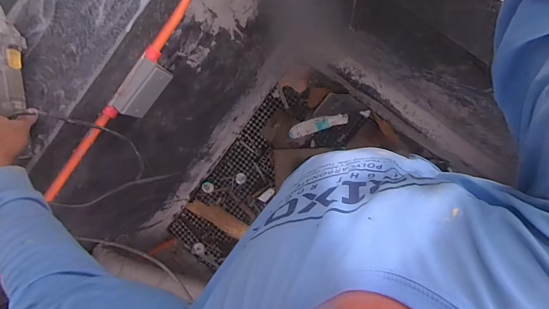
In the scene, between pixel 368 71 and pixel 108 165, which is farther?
pixel 368 71

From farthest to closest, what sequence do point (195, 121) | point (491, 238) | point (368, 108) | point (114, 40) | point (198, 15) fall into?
point (368, 108) → point (195, 121) → point (198, 15) → point (114, 40) → point (491, 238)

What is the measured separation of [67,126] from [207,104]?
545 mm

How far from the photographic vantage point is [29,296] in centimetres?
35.8

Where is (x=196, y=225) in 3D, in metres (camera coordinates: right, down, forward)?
(-0.409, 0.375, 1.644)

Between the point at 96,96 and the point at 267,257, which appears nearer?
the point at 267,257

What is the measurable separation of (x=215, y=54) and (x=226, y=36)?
60mm

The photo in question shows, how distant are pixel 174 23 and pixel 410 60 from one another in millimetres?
713

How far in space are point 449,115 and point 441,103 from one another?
0.083m

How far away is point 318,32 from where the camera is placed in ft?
4.037

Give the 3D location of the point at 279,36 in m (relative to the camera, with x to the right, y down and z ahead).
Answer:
(0.020, -0.451, 1.197)

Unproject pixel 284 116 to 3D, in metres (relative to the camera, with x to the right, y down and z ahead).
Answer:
(0.051, -0.194, 1.586)

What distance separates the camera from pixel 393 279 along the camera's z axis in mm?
208

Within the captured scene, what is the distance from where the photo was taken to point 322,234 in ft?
0.947

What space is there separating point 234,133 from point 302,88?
0.410 meters

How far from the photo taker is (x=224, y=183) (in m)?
1.646

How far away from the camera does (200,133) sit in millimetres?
1195

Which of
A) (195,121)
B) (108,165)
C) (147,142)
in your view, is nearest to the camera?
(108,165)

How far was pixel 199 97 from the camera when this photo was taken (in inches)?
38.69

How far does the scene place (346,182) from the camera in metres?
0.355

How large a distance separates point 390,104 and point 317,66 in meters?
0.348

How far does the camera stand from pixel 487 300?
0.596ft

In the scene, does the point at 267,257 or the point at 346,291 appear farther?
the point at 267,257
